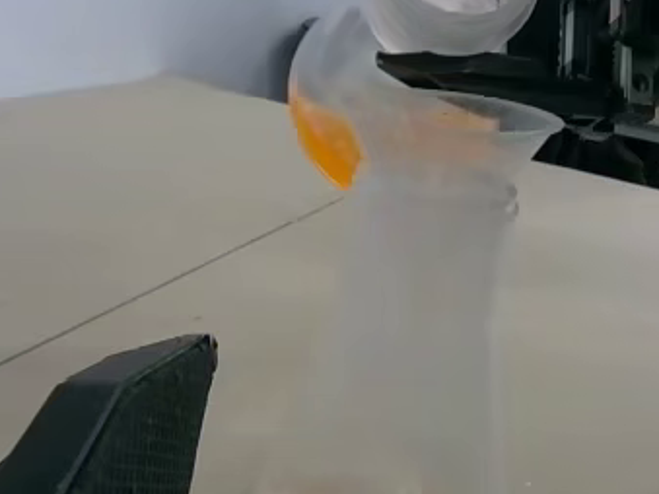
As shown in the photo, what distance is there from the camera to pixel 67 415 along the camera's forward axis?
7.2cm

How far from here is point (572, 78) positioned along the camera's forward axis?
0.744 ft

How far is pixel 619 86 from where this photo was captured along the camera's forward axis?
8.92 inches

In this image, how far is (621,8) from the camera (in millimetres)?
219

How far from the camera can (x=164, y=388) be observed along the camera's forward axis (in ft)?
0.276

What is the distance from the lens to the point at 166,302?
0.432 m
